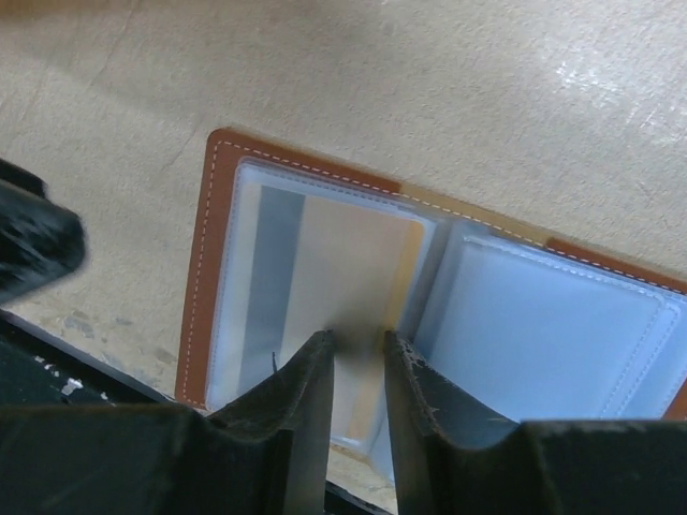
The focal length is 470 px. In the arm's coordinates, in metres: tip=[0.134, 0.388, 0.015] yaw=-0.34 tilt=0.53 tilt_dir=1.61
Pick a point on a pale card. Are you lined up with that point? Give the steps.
Pale card: at (353, 258)
Spot straight below the gripper: (363, 339)
Error right in the image ~ -0.002 m
Error up in the image ~ 0.028 m
Image right, in the arm's axes = (cos(yaw), sin(yaw)) = (cos(-0.34), sin(-0.34)) = (0.943, -0.333)
Image up, in the arm's axes = (-sin(yaw), cos(yaw)) = (0.333, 0.943)
Move = error right * image right + error up * image up = -0.002 * (0.943, -0.333) + 0.028 * (0.333, 0.943) = (0.007, 0.027) m
New position = tip + move = (0.134, 0.388) + (0.007, 0.027) = (0.141, 0.415) m
Distance to move = sqrt(0.007**2 + 0.027**2) = 0.028 m
Lined up (within 0.02 m)? 0.028 >= 0.02, so no
